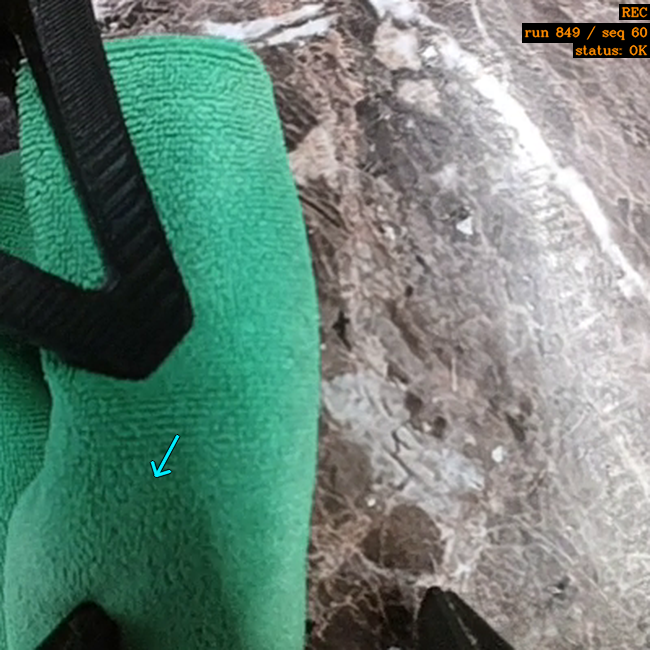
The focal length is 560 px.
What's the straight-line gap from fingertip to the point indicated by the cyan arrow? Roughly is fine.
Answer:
38 mm away.
